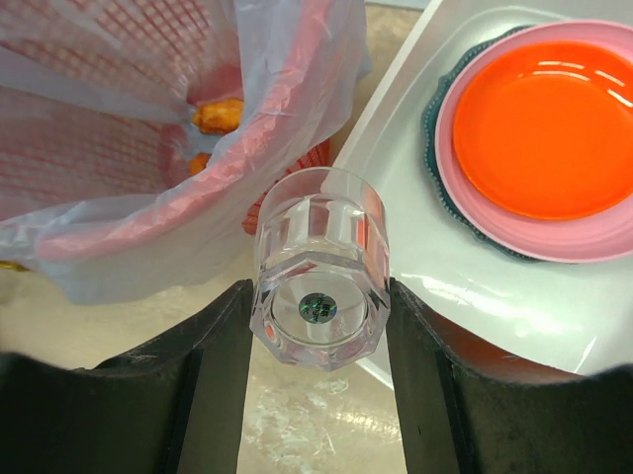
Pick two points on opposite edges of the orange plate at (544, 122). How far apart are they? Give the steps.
Real size: about 14.4 cm
Edges: (542, 43), (542, 218)
Size in pixels = 218 - 43 = 175 px
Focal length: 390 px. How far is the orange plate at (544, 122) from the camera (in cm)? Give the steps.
Distance from the camera = focal length * real size / size in pixels = 390 * 14.4 / 175 = 32.1 cm
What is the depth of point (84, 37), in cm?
28.8
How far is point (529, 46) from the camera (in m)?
0.316
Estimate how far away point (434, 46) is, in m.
0.331
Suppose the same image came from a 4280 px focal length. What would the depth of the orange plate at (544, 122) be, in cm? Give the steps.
Distance from the camera = focal length * real size / size in pixels = 4280 * 14.4 / 175 = 352.2 cm
